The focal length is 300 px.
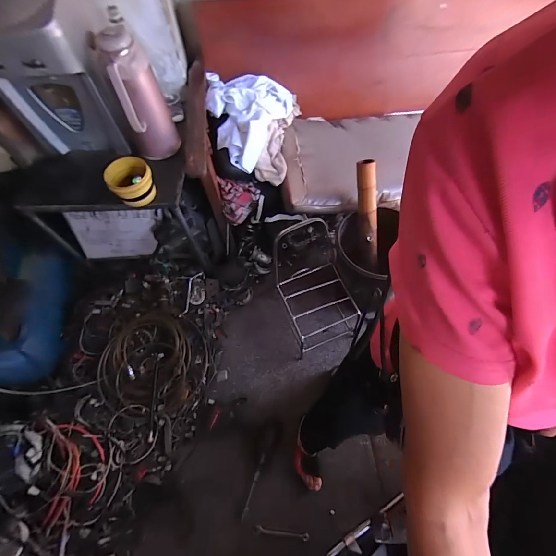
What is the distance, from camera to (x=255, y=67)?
46.93 inches

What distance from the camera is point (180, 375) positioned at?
115.3 cm

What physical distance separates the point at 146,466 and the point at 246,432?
14.10 inches

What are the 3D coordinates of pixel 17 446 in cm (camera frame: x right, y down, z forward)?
(-86.1, 55.5, 100.2)

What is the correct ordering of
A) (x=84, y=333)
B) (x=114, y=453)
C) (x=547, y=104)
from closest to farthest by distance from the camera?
1. (x=547, y=104)
2. (x=114, y=453)
3. (x=84, y=333)

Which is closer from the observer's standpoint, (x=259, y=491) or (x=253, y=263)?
(x=259, y=491)

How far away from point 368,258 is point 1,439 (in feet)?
4.564

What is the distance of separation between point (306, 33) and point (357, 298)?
1.023 m

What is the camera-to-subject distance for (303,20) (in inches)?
42.60

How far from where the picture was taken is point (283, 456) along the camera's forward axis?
3.549ft

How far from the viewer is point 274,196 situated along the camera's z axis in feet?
3.851

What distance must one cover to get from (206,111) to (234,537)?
1.475 metres

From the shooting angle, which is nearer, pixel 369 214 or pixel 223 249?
pixel 369 214

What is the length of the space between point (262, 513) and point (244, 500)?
71 mm

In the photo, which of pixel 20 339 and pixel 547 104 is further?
pixel 20 339

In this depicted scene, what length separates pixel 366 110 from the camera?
4.484 feet

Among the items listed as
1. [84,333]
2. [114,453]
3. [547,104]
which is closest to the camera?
[547,104]

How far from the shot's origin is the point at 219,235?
122.7 centimetres

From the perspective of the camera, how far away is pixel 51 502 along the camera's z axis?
3.155ft

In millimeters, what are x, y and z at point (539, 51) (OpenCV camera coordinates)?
(86, -75, 100)

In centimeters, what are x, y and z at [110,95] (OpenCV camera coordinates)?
(-48.5, -52.8, 88.0)

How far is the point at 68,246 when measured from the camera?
1.185 metres

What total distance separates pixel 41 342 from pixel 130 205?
60.8 centimetres
